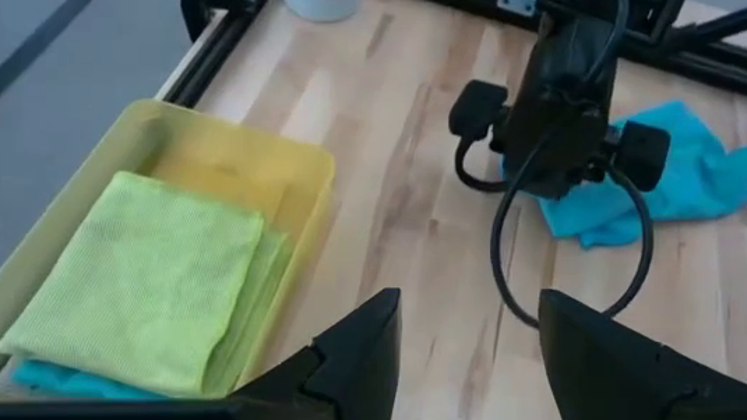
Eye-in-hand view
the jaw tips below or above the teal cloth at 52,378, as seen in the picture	above
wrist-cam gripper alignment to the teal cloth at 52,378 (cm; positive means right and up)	[-26.9, -14.6]
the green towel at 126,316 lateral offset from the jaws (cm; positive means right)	-22.7
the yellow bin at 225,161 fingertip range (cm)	39.8
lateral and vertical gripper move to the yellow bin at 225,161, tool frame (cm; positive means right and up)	[-21.0, -3.2]
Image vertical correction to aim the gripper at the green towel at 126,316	down
